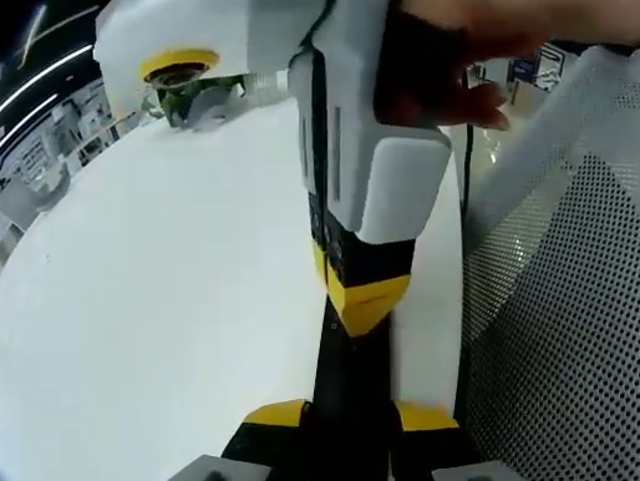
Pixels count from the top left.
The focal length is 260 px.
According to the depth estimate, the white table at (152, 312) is 173 millimeters from the camera.
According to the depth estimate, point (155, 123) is 751 millimeters from the camera.
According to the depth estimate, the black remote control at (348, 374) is 116 millimeters from the camera.
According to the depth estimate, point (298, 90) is 103 millimeters from the camera.
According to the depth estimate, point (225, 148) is 383 millimeters from the camera.
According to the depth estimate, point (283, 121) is 448 millimeters from the camera.
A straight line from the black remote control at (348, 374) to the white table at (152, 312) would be 159 millimeters long.
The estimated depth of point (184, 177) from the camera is 333 millimeters.
